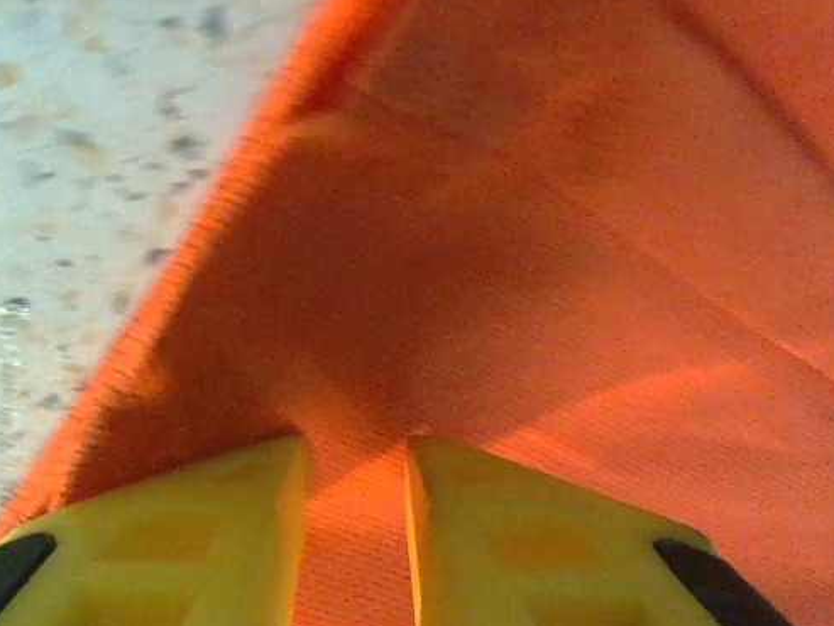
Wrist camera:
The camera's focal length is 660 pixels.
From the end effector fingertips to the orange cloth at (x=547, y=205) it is 5 cm.
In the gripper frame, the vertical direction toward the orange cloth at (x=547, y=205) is up.
